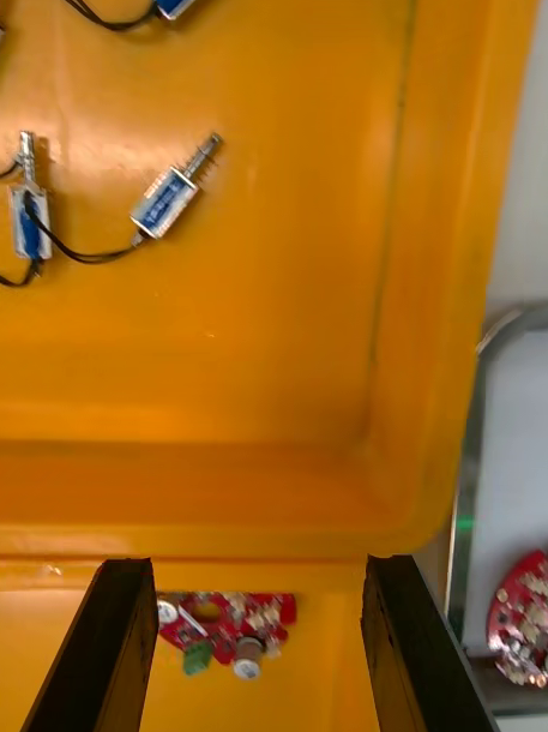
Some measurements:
Input: What's the distance from my viewpoint to the yellow bin located at [393, 337]?
Output: 224 millimetres
Input: please estimate depth for pixel [268, 244]
Output: 227 millimetres
Input: Pixel [72, 216] or pixel [272, 658]: which one is nearer the camera?
Output: Pixel [72, 216]
